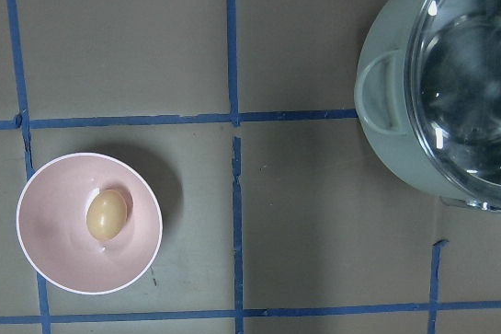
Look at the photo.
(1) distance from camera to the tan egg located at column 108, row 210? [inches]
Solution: Looks like 17.5 inches.
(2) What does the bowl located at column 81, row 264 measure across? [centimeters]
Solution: Approximately 14.5 centimeters.
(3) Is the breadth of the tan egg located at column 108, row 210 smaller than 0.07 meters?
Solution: Yes.
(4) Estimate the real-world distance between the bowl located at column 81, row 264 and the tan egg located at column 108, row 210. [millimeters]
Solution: About 70 millimeters, straight-line.
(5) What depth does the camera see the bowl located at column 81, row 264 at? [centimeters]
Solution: Depth: 46.2 centimeters.
